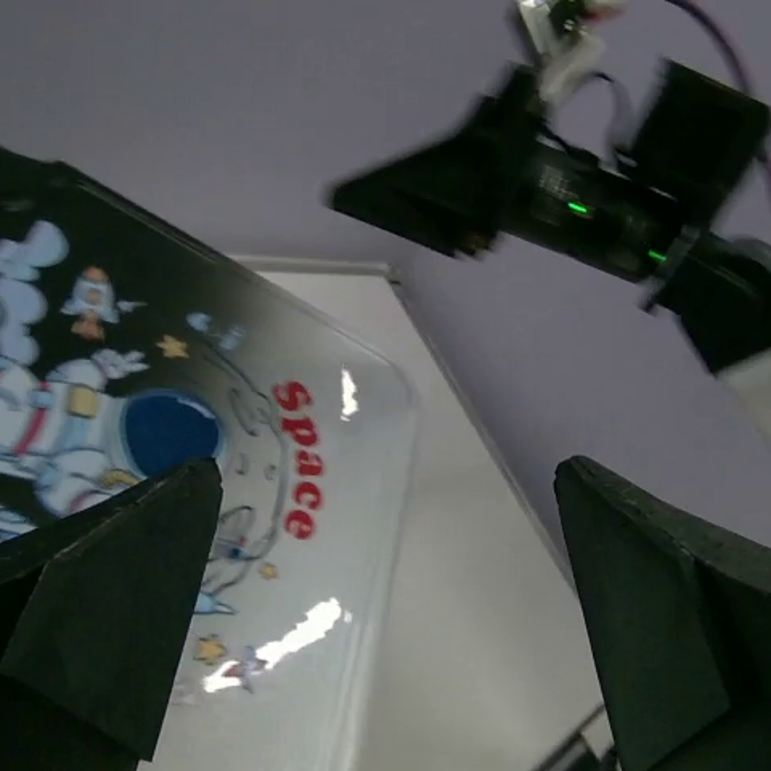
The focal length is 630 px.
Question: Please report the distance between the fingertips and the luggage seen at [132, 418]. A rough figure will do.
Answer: 0.28 meters

